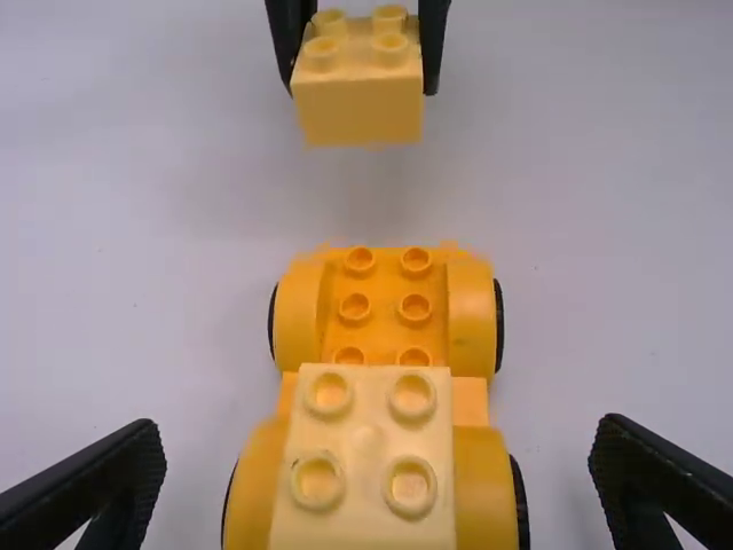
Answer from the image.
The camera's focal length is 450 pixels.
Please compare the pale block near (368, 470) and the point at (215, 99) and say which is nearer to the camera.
the pale block near (368, 470)
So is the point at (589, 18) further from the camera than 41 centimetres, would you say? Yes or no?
no
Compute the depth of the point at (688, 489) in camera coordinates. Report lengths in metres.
~0.067 metres
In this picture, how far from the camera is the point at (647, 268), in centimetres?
~15.1 centimetres
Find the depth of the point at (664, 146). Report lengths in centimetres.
~18.6 centimetres
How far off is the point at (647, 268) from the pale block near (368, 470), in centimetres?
~12.3 centimetres
